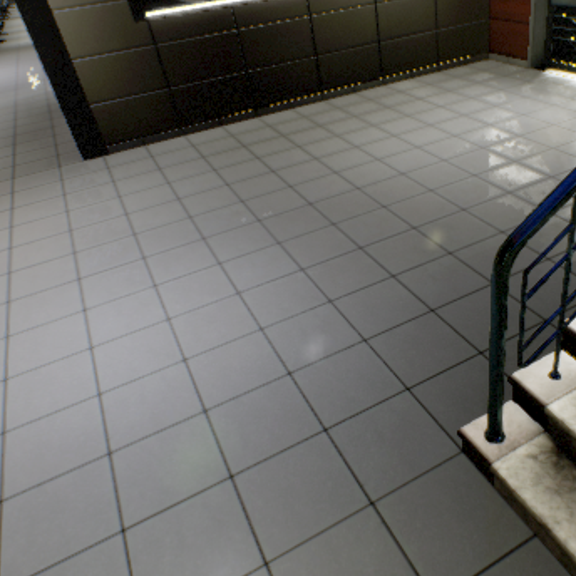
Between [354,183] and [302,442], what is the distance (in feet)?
10.2

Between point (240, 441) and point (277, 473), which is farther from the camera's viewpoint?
point (240, 441)

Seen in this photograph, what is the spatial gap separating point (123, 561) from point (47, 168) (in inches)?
226

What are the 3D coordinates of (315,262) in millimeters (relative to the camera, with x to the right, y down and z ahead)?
(242, -200, 4138)

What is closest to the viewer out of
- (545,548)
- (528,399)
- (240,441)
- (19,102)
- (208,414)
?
(545,548)

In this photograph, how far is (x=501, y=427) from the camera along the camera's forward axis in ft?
7.30

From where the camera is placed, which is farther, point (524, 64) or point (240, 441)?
point (524, 64)

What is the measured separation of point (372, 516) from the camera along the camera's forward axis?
7.58ft

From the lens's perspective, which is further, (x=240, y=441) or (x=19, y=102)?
(x=19, y=102)

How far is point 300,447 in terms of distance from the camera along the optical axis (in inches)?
107

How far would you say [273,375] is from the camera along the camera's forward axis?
3189mm

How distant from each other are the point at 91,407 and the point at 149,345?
536 mm

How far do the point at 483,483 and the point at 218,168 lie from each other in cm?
472

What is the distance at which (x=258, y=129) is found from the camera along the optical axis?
23.2 ft

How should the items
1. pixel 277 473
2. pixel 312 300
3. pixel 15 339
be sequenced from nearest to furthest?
pixel 277 473
pixel 312 300
pixel 15 339

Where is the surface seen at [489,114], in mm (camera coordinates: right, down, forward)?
(2472, -2114, 6180)

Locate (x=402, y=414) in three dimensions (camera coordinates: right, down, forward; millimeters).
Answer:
(611, 659, 2731)

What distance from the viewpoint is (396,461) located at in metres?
2.51

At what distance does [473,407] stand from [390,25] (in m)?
6.59

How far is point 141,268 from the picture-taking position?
15.0ft

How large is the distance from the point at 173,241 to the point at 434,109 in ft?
12.7

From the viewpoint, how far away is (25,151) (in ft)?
25.6

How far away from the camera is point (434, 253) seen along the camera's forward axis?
391 cm
